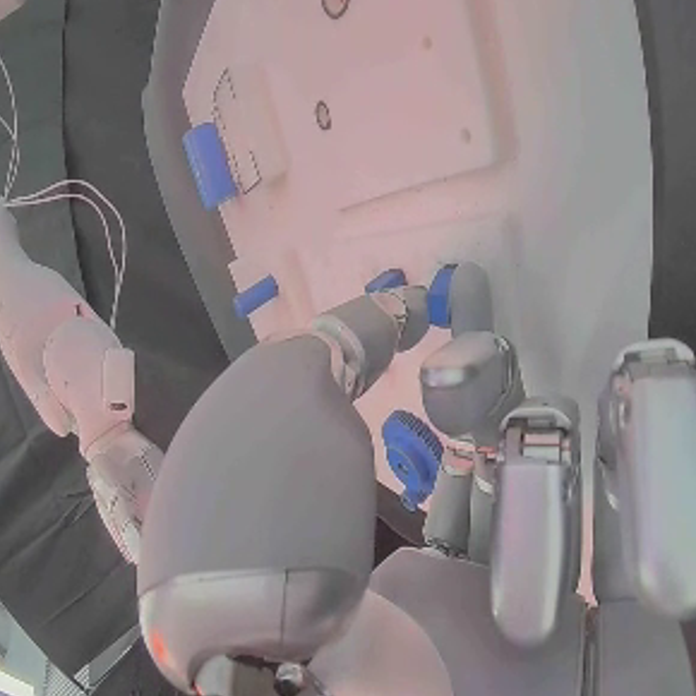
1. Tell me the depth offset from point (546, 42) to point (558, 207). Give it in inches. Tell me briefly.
Around 0.8 inches deeper.
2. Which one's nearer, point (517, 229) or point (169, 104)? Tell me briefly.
Should be point (517, 229).
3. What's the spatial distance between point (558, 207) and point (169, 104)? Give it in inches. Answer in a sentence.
The distance is about 19.1 inches.
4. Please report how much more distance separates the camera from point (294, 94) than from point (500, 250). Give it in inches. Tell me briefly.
2.2 inches behind.
